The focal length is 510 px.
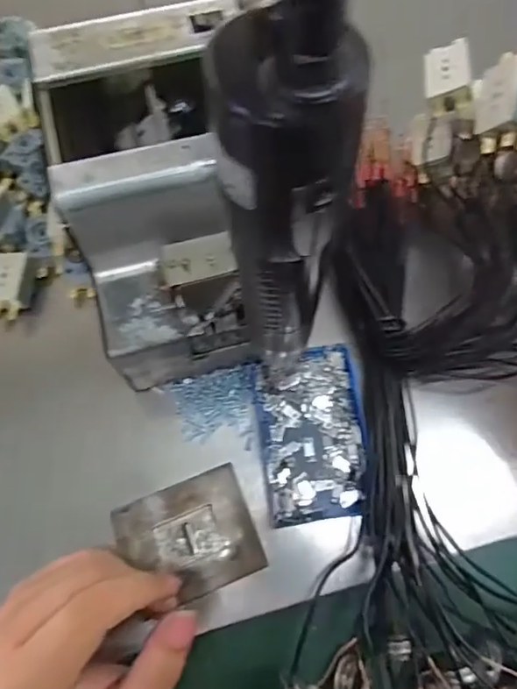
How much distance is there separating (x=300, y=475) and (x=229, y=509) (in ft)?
0.18

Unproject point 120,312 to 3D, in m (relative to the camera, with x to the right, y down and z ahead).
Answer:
(-0.080, -0.018, 0.296)

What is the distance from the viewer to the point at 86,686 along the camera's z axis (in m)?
0.23

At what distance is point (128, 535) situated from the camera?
30.4cm

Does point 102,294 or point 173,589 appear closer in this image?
point 173,589

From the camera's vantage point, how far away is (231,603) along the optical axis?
31.6 cm

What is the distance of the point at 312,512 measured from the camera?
0.33 metres

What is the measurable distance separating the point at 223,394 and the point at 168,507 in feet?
0.28

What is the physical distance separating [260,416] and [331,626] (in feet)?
0.47

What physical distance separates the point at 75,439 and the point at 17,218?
12.60 inches

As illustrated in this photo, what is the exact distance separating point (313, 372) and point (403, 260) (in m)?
0.10

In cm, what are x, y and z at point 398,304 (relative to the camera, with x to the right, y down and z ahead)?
(9.6, -2.7, 35.2)

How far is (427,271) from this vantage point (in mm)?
368

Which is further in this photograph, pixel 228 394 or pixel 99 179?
pixel 228 394

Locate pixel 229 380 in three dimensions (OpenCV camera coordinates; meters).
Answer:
(-0.021, 0.025, 0.361)

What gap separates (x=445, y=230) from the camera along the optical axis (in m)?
0.39

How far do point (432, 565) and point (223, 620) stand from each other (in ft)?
0.43

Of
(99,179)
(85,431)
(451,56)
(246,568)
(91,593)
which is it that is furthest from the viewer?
(85,431)

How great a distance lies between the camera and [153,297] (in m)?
0.30

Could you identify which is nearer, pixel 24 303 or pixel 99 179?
pixel 99 179

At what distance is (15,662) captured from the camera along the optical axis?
0.712 feet

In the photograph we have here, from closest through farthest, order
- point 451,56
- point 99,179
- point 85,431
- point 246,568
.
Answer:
point 99,179, point 246,568, point 451,56, point 85,431

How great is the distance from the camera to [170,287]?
10.92 inches
